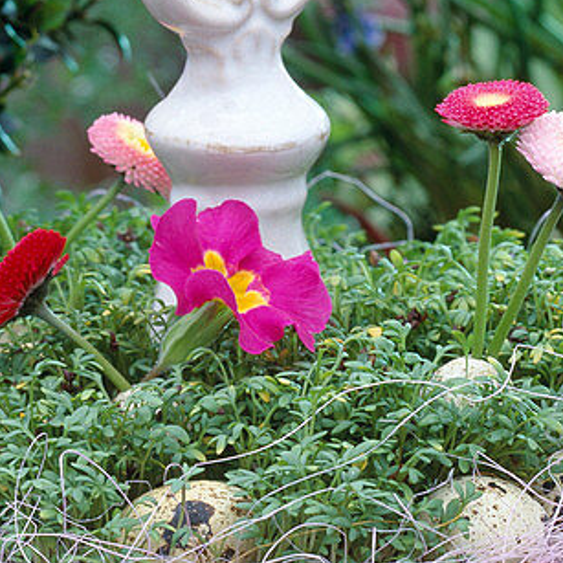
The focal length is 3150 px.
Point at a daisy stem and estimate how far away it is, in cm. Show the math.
Pixel: (486, 241)
Opposite edges: (475, 354), (496, 136)
Span in the image = √((496 − 475)² + (354 − 136)²) = 219 px
Real span ≈ 4.9 cm
Distance from the camera = focal length × real span / span in the image = 3150 × 4.9 / 219 = 70.5 cm
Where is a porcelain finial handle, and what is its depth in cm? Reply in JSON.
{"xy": [239, 41], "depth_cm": 72.1}
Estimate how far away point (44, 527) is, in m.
0.67
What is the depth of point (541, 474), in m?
0.68
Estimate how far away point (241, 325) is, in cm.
68.5
